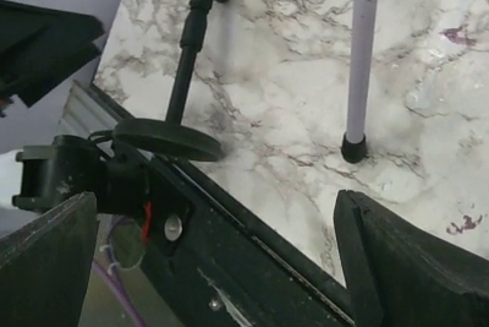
Query: i need the depth for the tripod leg at pixel column 368, row 4
Use a full sentence.
Result: From the lens, the tripod leg at pixel column 368, row 4 is about 26.3 cm away.
